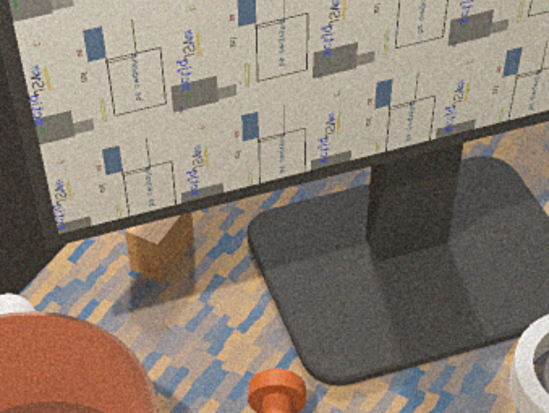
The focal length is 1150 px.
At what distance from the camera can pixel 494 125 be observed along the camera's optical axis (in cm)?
77.3

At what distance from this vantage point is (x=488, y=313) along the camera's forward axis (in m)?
0.815

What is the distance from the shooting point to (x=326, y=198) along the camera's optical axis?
89.5cm

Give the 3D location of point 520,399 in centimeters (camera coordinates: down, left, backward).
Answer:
(12.6, -16.1, -76.2)

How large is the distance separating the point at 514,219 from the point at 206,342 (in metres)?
0.252

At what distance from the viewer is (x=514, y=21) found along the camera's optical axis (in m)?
0.712

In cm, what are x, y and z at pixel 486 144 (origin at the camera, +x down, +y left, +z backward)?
(-4.9, -17.1, -94.9)

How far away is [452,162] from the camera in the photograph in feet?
2.624

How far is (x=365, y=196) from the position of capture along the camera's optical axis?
89.6 cm

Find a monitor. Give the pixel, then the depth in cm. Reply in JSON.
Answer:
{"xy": [337, 68], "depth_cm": 68.9}

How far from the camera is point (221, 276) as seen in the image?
33.59 inches

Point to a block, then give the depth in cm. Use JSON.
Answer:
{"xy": [159, 245], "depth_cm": 82.2}

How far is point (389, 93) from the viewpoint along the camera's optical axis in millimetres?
718
